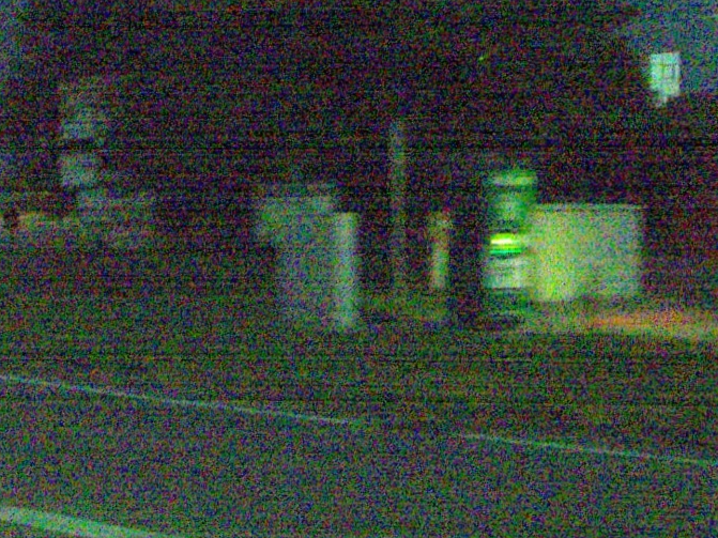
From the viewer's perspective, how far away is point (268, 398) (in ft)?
31.6

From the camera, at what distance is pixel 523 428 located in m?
8.75

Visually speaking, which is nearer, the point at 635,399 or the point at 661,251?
the point at 635,399

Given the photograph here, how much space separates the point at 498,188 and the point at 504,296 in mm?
1404

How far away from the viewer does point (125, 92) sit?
80.9 ft

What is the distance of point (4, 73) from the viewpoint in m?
30.8

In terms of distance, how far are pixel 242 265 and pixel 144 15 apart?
6.56 m

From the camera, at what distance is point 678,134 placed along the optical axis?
1479 inches

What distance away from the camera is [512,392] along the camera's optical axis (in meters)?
10.1

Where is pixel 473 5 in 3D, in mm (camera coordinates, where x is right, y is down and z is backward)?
(2345, -5443, -23490)

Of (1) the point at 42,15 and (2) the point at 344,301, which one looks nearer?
(2) the point at 344,301

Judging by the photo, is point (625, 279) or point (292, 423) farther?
point (625, 279)

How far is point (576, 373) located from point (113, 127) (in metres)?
20.7

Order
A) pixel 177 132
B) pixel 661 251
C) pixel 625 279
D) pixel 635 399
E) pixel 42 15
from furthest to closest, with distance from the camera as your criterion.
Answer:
pixel 661 251
pixel 42 15
pixel 177 132
pixel 625 279
pixel 635 399

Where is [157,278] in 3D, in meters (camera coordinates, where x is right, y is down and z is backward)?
(-4.39, 0.21, -22.77)

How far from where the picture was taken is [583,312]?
18965mm

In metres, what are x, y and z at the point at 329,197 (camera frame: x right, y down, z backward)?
(-0.74, -1.58, -24.60)

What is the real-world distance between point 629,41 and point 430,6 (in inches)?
954

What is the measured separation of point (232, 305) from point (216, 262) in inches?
213

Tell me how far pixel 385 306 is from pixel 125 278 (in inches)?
285

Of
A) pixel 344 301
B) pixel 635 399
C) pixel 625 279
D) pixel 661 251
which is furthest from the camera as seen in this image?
pixel 661 251

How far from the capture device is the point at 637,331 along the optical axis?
15.9 m

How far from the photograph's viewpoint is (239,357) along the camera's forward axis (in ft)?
37.8
